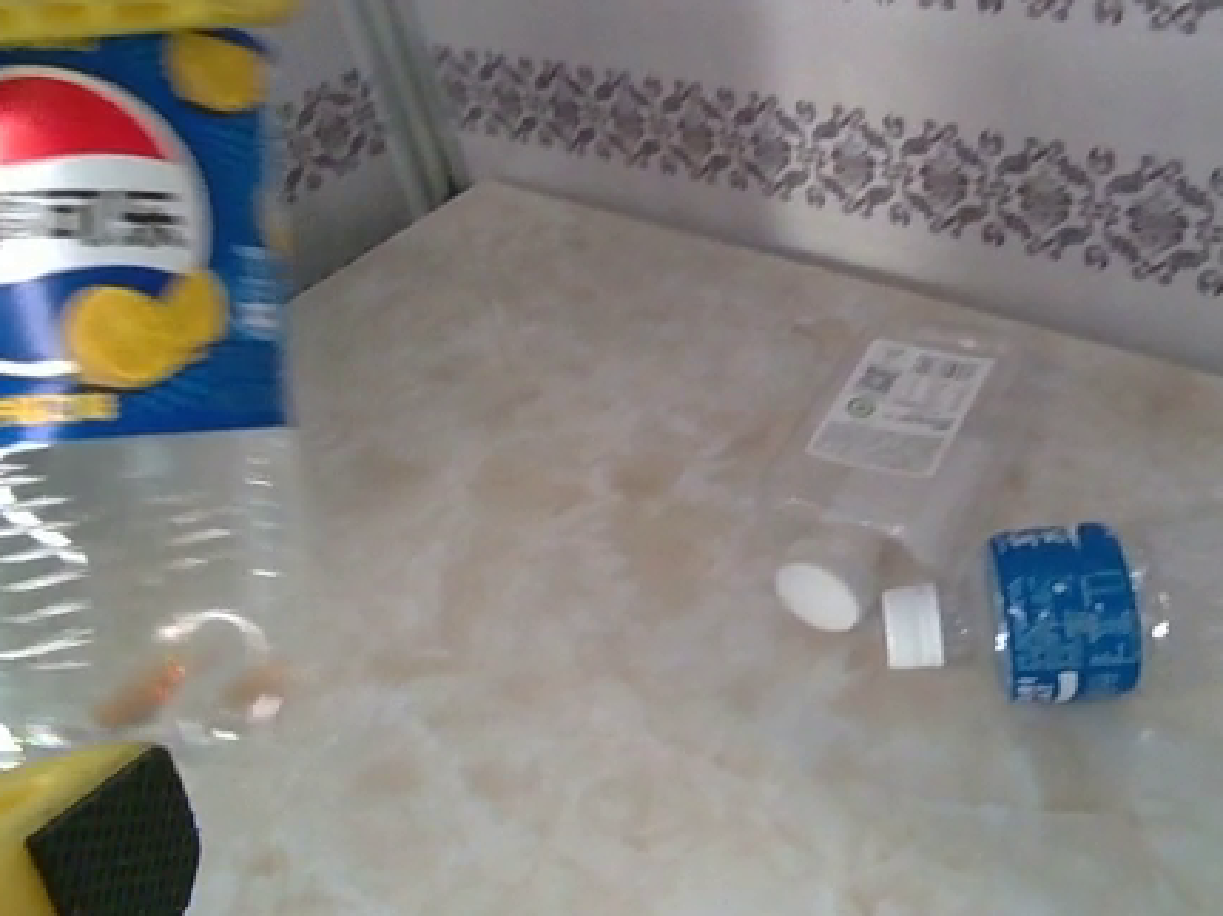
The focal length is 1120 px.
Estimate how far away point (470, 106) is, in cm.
85.6
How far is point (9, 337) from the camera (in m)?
0.188
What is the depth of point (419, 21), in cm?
83.7
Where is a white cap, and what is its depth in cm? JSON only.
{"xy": [911, 607], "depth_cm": 42.1}
